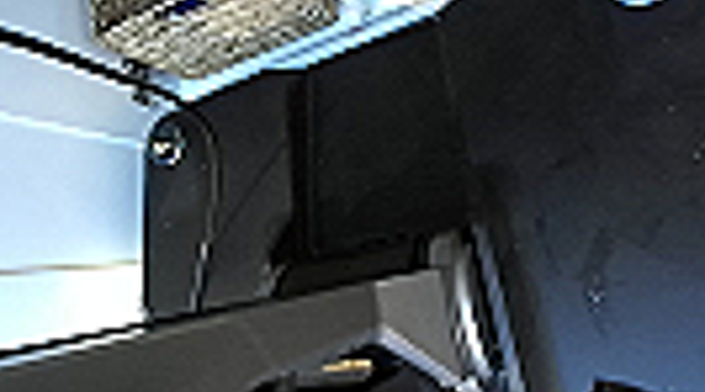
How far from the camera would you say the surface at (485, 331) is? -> Estimated at 0.339 m.
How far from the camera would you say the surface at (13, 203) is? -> Estimated at 0.566 m.
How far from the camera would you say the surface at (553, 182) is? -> Estimated at 0.386 m.
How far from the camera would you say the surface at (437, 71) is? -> Estimated at 0.501 m.
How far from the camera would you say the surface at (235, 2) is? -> Estimated at 0.630 m.
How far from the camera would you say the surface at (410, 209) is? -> Estimated at 0.471 m.
